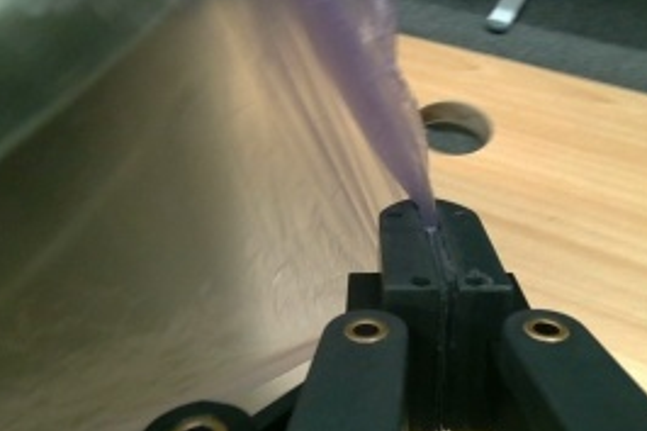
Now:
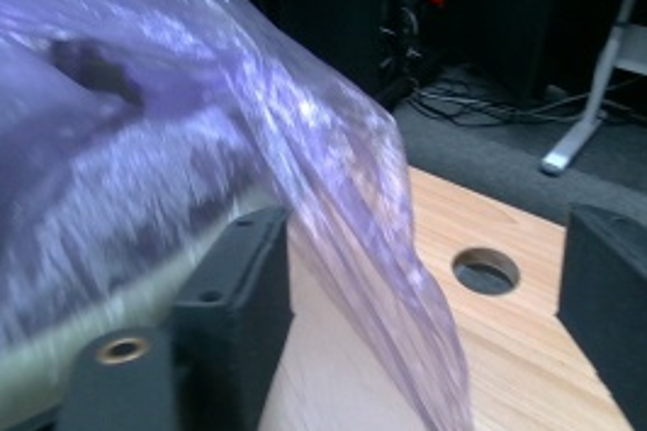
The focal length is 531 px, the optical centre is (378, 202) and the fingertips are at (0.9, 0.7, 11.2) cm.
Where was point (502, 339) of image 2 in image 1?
[480, 202]
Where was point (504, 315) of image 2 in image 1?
[480, 174]
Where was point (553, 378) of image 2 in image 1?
[545, 237]
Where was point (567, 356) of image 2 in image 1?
[558, 209]
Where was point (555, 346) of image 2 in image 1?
[542, 200]
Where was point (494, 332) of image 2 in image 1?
[470, 195]
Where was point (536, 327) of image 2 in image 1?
[518, 182]
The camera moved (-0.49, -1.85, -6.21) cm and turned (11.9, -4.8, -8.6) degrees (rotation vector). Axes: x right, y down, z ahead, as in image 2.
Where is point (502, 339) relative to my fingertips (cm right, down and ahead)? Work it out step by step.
In image 1: (480, 202)
Lens distortion: small
Corrected for the turn = (480, 202) rotated by (-11.9, 4.8, 8.6) degrees = (520, 334)
Shift in x = 520 - 502 = 18 px
Pixels from centre = 520 - 378 = 142 px
Depth = (focal length * move right - pixels from centre * move ahead) / shift = (531 * (-0.49) - 142 * (-6.21)) / 18 = (-260.19 - (-881.82)) / 18 = 621.63 / 18 = 34.5 cm
Right of the camera = (x - centre x) * depth / focal length = (502 - 378) * 34.5 / 531 = 8.1 cm
Down from the camera = (y - centre y) * depth / focal length = (339 - 202) * 34.5 / 531 = 8.9 cm
From the fingertips = (right, down, depth) - fingertips = (8.1, 8.9, 34.5) - (0.9, 0.7, 11.2) = (7.2, 8.2, 23.3) cm
Would closing now pinch that exact spot? no
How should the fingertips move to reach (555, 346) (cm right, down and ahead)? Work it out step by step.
In image 1: (542, 200)
Lens distortion: small
Corrected for the turn = (542, 200) rotated by (-11.9, 4.8, 8.6) degrees = (587, 343)
Shift in x = 587 - 555 = 32 px
Pixels from centre = 587 - 378 = 209 px
Depth = (focal length * move right - pixels from centre * move ahead) / shift = (531 * (-0.49) - 209 * (-6.21)) / 32 = (-260.19 - (-1297.89)) / 32 = 1037.7 / 32 = 32.4 cm
Right of the camera = (x - centre x) * depth / focal length = (555 - 378) * 32.4 / 531 = 10.8 cm
Down from the camera = (y - centre y) * depth / focal length = (346 - 202) * 32.4 / 531 = 8.8 cm
From the fingertips = (right, down, depth) - fingertips = (10.8, 8.8, 32.4) - (0.9, 0.7, 11.2) = (9.9, 8.1, 21.2) cm
Would closing now pinch that exact spot? no
